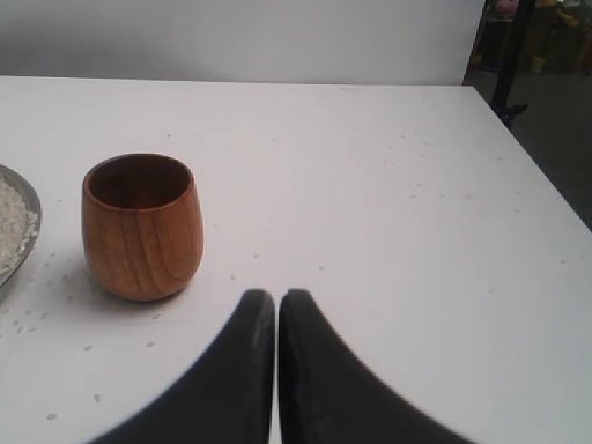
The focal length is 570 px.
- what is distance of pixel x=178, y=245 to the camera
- 34.0 centimeters
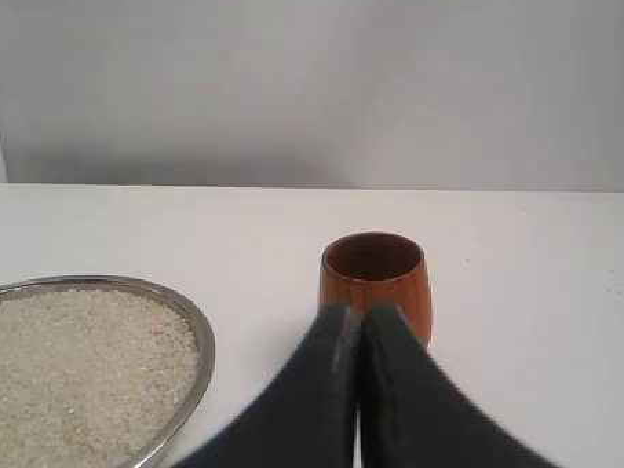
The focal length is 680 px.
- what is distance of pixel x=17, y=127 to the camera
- 80.7 centimeters
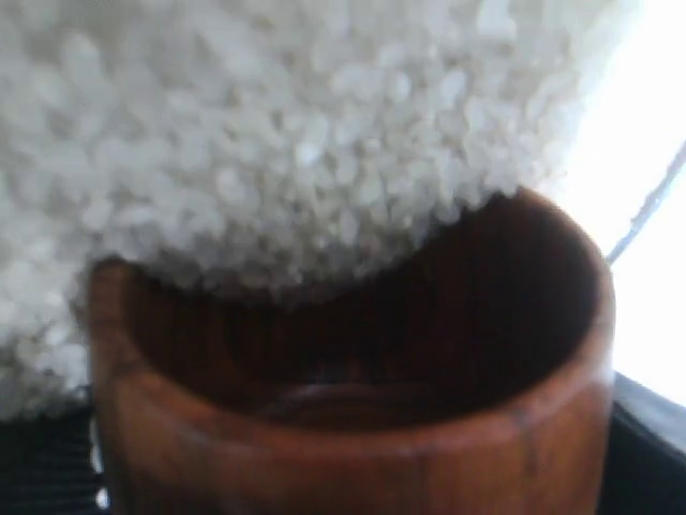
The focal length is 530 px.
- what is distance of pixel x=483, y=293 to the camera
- 10.7 centimeters
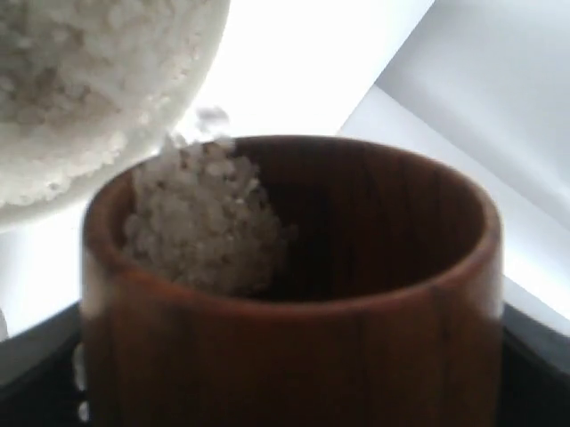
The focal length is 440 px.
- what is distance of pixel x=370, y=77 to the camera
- 42.1 centimeters
